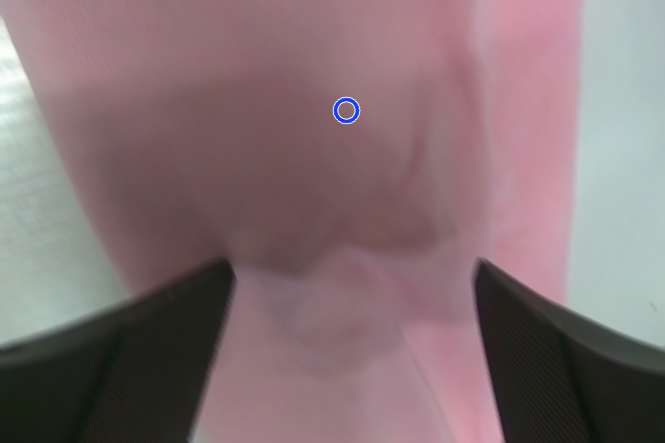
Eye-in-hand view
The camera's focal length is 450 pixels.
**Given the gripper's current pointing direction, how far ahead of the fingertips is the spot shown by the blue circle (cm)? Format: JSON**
{"answer_cm": 3.6}

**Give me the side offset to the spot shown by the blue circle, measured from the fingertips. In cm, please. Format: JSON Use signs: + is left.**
{"left_cm": 0.1}

